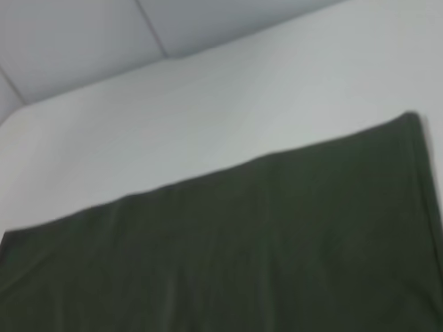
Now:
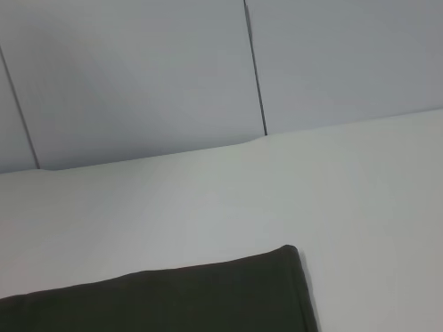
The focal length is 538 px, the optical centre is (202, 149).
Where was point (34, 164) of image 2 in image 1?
[161, 53]
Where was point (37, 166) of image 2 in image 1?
[165, 55]
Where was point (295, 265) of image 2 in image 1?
[415, 133]
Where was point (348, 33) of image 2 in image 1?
out of view
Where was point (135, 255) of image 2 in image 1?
[260, 138]
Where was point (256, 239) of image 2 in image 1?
[375, 108]
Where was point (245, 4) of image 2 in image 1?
out of view
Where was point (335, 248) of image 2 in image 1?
out of view
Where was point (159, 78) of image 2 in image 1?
out of view
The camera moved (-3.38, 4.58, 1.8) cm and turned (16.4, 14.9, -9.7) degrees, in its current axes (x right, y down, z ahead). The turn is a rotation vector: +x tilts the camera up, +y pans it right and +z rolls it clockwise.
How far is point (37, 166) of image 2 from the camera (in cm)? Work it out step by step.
Match in image 1: (165, 55)
Lens distortion: small
With the camera's turn undone = (165, 55) rotated by (-16.4, -14.9, 9.7) degrees = (24, 192)
Disparity in y = 192 - 166 = 26 px
Pixels from centre = 192 - 149 = 43 px
Depth = (focal length × move down - pixels from centre × move ahead) / disparity = (538 × 4.58 - 43 × 1.8) / 26 = (2464.04 - 77.4) / 26 = 2386.64 / 26 = 91.8 cm
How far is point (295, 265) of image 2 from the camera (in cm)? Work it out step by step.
Match in image 1: (415, 133)
Lens distortion: small
With the camera's turn undone = (415, 133) rotated by (-16.4, -14.9, 9.7) degrees = (257, 310)
Disparity in y = 310 - 265 = 45 px
Pixels from centre = 310 - 149 = 161 px
Depth = (focal length × move down - pixels from centre × move ahead) / disparity = (538 × 4.58 - 161 × 1.8) / 45 = (2464.04 - 289.8) / 45 = 2174.24 / 45 = 48.3 cm
